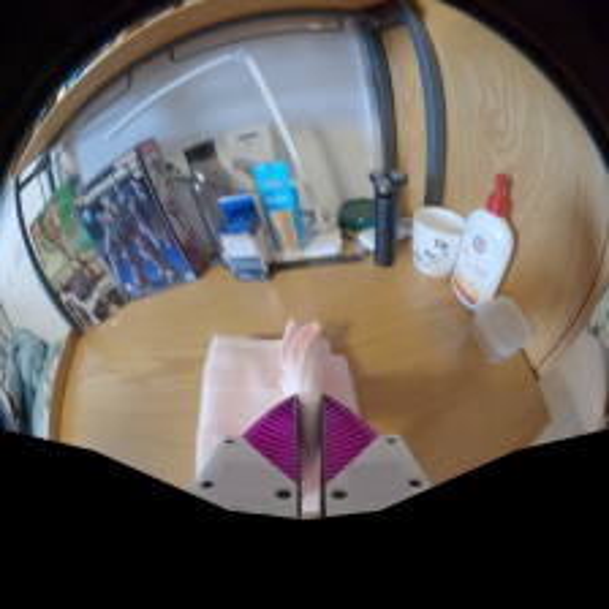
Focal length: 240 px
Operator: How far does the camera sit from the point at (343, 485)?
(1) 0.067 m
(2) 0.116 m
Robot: (1)
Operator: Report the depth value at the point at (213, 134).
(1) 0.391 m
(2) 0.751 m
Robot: (1)
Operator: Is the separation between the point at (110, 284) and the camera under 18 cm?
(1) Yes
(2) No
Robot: (2)
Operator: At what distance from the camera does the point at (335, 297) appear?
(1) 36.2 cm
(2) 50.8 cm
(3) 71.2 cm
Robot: (1)
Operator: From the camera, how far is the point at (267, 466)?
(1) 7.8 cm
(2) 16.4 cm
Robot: (1)
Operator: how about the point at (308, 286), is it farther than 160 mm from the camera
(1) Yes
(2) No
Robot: (1)
